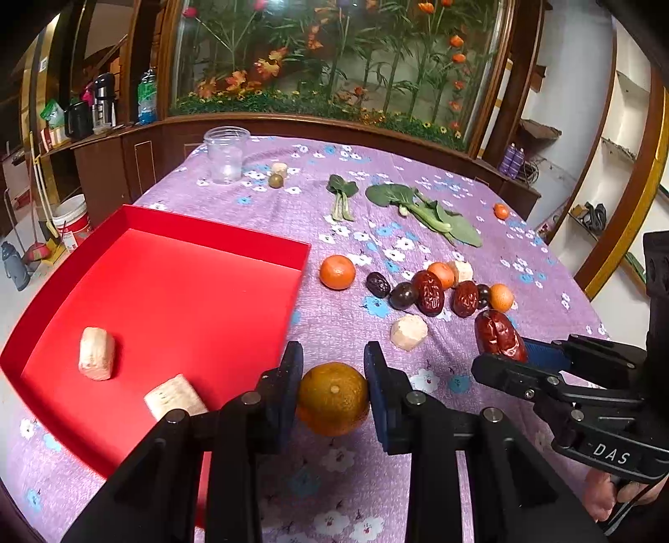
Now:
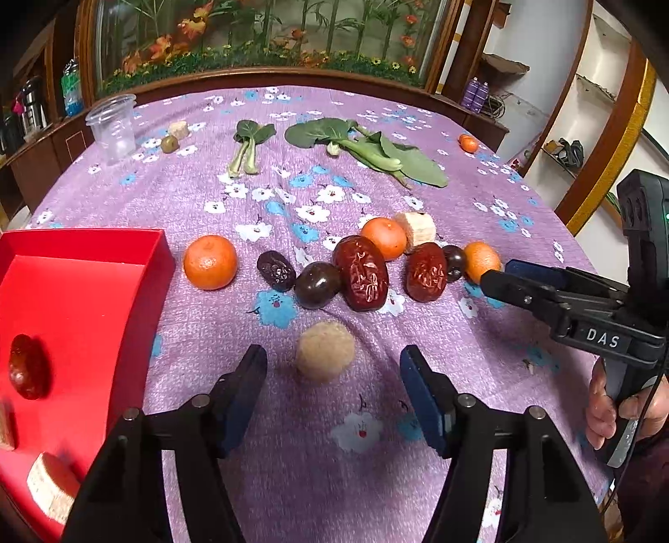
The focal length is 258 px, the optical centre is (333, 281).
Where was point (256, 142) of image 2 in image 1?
[346, 196]
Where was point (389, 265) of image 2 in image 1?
[443, 292]
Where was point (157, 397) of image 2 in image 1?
hidden
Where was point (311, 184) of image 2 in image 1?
[391, 235]
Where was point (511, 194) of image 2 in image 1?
[532, 255]
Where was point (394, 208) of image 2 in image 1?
[445, 258]
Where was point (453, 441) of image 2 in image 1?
on the gripper
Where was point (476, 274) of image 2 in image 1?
[496, 305]
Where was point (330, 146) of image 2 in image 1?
[401, 208]
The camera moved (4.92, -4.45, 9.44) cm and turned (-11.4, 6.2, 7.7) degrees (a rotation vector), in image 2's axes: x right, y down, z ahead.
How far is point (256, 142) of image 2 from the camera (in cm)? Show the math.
Match in image 1: (346, 196)
Lens distortion: too large to triangulate
Depth by eye ≈ 26.8 cm
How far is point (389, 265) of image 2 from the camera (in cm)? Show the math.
Match in image 1: (443, 292)
Lens distortion: too large to triangulate
Depth by eye ≈ 18.8 cm
